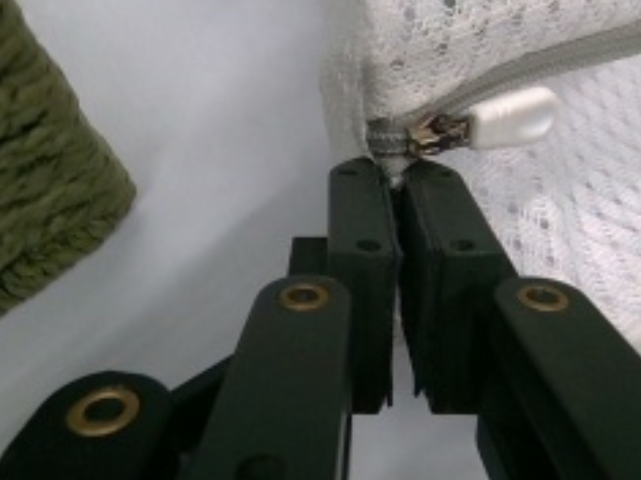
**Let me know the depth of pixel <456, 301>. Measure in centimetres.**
Approximately 7.1 centimetres.

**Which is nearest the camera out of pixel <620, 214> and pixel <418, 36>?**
Pixel <418, 36>.

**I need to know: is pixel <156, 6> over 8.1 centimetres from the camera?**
Yes.

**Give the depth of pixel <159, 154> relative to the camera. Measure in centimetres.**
Approximately 13.4 centimetres.

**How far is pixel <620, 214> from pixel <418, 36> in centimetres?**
Approximately 8.1 centimetres.

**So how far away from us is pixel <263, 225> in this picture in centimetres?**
Approximately 13.2 centimetres.

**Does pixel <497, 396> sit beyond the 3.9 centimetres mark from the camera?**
Yes.

